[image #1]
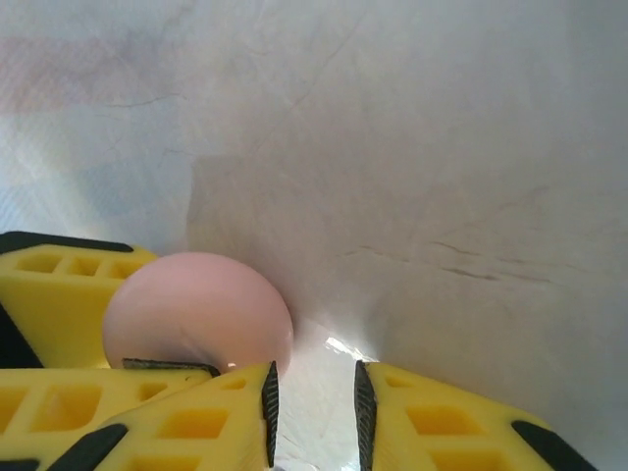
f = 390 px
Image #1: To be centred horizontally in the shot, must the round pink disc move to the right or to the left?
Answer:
right
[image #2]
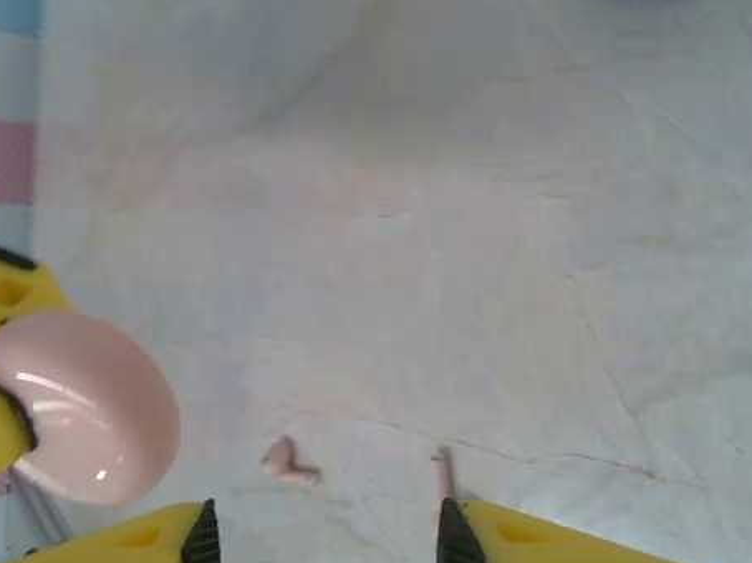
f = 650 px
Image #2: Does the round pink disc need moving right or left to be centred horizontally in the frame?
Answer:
right
